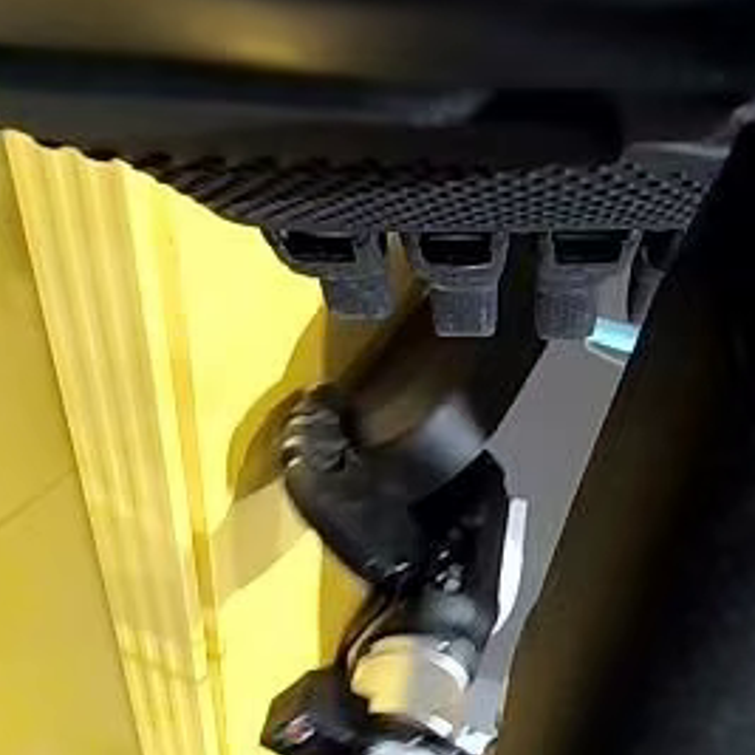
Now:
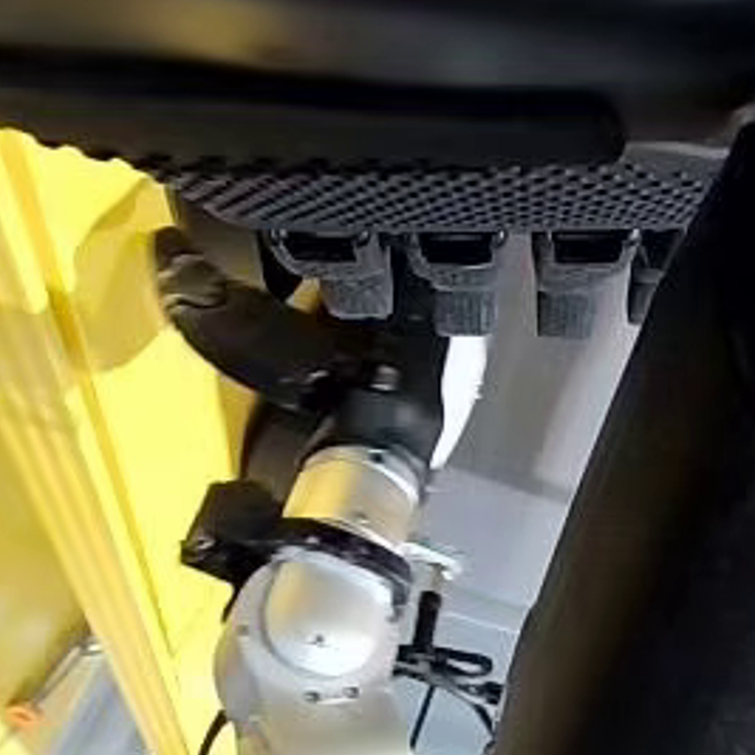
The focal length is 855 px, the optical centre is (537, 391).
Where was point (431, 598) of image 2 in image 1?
out of view
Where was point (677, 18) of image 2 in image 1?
on the gripper
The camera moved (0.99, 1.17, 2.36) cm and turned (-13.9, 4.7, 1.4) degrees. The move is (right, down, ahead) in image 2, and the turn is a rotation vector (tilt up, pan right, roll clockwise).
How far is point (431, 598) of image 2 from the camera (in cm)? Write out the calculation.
Same point in image 1: out of view, so can't triangulate
Depth ≈ 34.6 cm
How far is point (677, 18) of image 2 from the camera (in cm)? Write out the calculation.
Same point in image 1: it moves with the camera, so can't triangulate
Depth ≈ 5.1 cm
